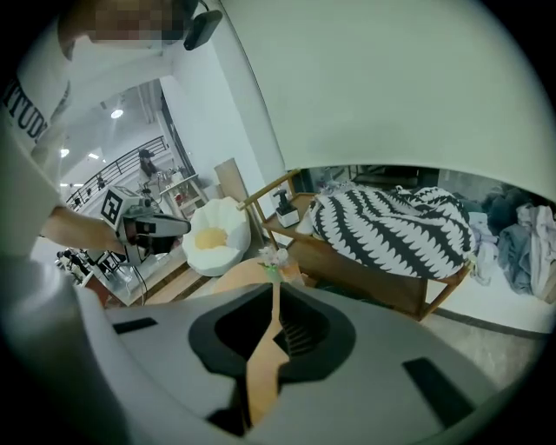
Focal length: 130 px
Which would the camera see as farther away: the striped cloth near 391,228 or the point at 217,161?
point at 217,161
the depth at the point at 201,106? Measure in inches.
37.8
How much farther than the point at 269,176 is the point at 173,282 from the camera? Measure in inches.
13.2
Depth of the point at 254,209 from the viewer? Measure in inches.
53.5
